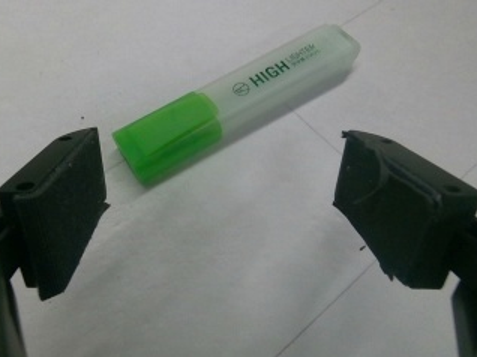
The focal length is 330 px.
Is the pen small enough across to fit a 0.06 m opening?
yes

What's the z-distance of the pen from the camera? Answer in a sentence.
I'd estimate 0.136 m.

